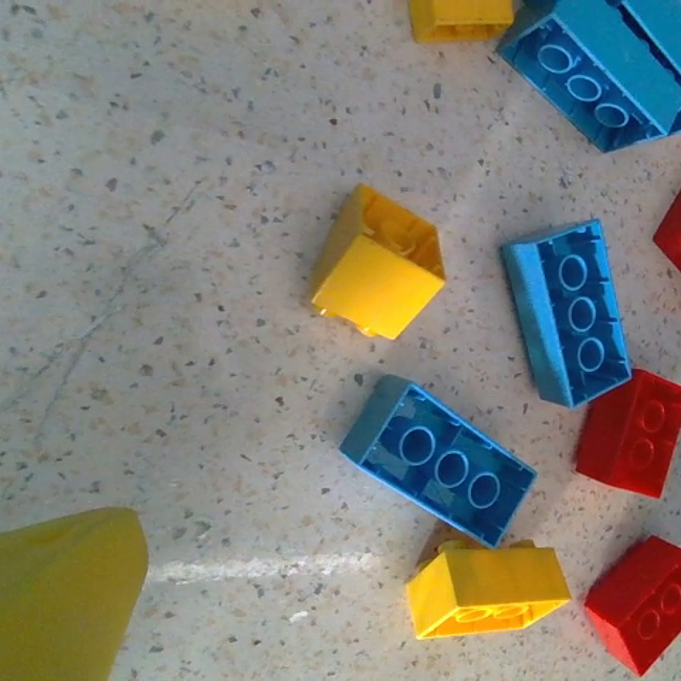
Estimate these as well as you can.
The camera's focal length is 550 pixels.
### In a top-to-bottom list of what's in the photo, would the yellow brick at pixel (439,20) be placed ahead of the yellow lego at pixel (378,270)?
yes

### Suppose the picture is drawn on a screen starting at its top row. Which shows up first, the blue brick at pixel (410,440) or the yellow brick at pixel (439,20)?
the yellow brick

